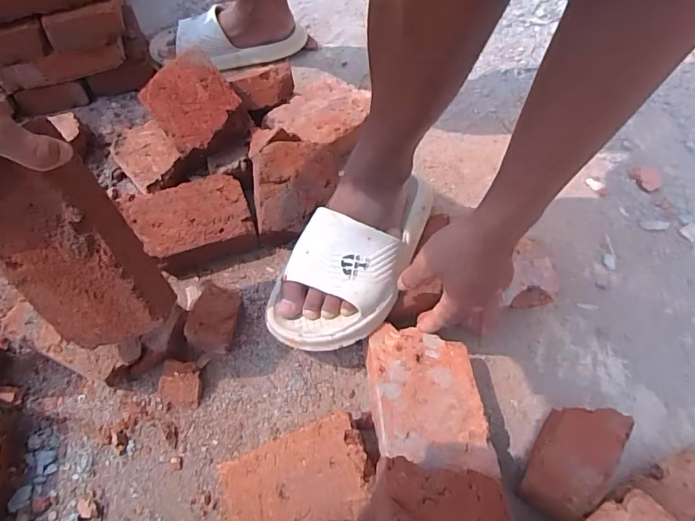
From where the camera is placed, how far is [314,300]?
49.7 cm

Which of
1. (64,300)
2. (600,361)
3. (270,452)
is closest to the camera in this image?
(64,300)

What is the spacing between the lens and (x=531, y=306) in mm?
590

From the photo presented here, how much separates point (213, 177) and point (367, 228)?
233 millimetres

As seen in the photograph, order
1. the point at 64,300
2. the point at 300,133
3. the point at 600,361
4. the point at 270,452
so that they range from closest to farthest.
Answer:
the point at 64,300, the point at 270,452, the point at 600,361, the point at 300,133

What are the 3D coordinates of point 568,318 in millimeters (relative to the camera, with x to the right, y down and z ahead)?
(256, 67, 593)

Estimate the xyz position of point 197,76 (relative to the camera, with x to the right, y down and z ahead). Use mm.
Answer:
(-193, -236, 568)

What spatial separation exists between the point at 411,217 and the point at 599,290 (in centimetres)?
25.1

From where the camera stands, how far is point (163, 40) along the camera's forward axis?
74.6cm

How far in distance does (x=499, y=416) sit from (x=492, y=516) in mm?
145

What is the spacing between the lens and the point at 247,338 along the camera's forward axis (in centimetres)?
54.2

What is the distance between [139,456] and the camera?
466 millimetres

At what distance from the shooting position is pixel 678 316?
60.3 centimetres

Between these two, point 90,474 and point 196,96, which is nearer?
point 90,474

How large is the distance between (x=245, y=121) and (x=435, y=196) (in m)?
0.285

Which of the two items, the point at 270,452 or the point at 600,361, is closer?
the point at 270,452

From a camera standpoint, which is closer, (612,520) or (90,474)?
(612,520)

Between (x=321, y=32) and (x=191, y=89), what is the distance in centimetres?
36.7

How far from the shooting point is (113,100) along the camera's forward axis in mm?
698

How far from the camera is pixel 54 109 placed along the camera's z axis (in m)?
0.671

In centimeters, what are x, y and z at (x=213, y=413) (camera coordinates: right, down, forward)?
(-14.8, 16.5, 49.7)

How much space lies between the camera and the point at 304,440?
17.63 inches

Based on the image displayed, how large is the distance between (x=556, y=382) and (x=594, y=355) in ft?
0.191
